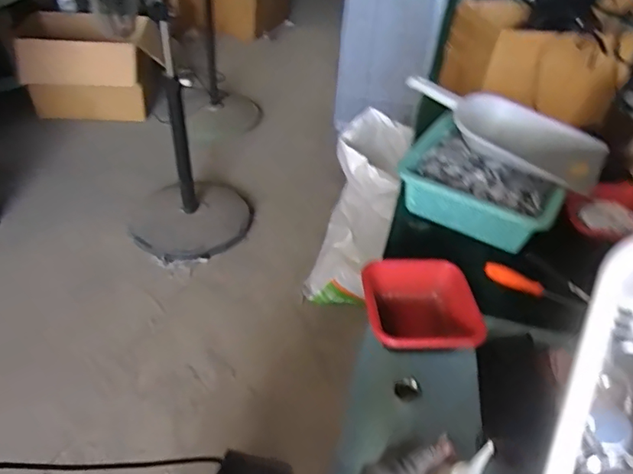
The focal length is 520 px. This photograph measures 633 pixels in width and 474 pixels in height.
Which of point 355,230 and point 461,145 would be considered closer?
point 461,145

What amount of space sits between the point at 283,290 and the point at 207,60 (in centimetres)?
164.2

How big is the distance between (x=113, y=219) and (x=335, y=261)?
809 mm

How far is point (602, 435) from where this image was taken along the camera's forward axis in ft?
1.426

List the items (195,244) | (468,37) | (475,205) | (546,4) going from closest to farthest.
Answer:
(475,205) → (546,4) → (468,37) → (195,244)

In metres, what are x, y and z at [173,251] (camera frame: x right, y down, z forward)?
(-0.488, 0.048, 1.762)

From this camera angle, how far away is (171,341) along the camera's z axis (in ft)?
4.947

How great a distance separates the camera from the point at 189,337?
153.3cm

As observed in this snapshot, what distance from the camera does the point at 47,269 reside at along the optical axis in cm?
161.4

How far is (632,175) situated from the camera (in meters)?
1.083

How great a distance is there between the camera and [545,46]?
43.58 inches

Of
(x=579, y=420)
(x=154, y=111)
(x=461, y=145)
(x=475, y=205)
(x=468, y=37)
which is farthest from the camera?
(x=154, y=111)

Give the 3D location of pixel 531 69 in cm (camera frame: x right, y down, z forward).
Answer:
(47.2, -36.6, 113.4)

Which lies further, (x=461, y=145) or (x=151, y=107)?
(x=151, y=107)

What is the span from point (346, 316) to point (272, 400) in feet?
1.096

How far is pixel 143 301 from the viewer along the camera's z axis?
61.93 inches

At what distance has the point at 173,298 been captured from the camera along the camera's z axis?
1626 mm

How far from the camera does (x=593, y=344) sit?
0.388 metres

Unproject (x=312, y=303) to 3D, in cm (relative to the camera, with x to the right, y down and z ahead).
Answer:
(-1.3, 21.1, 165.0)

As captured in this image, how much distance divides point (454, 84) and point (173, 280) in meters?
1.038

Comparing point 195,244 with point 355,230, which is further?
point 195,244

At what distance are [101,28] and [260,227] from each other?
47.52 inches

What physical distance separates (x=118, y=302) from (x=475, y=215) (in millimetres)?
1096
